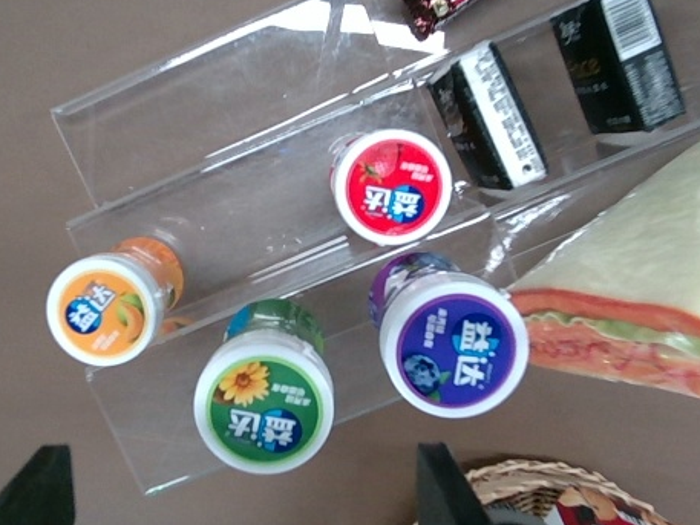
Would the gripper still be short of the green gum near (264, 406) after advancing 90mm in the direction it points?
no
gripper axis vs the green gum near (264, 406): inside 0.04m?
yes
